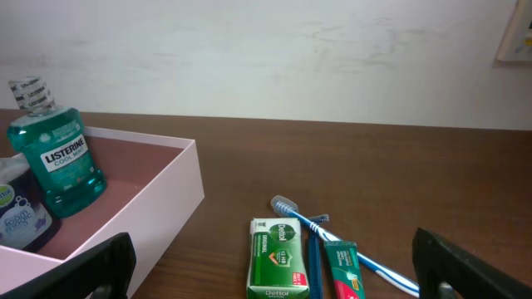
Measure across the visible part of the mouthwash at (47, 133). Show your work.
Physical span ≈ 17.3 cm
Opposite edges: (17, 80), (89, 204)
Span in the image = √((89 - 17)² + (204 - 80)²) = 143 px
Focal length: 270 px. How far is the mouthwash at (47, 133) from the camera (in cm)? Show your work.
Distance = focal length · physical span / span in the image = 270 · 17.3 / 143 = 32.7 cm
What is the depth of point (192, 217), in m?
0.352
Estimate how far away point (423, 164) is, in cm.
45.7
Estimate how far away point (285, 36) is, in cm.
54.7
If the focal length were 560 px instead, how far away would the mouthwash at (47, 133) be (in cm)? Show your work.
Distance = focal length · physical span / span in the image = 560 · 17.3 / 143 = 67.7 cm
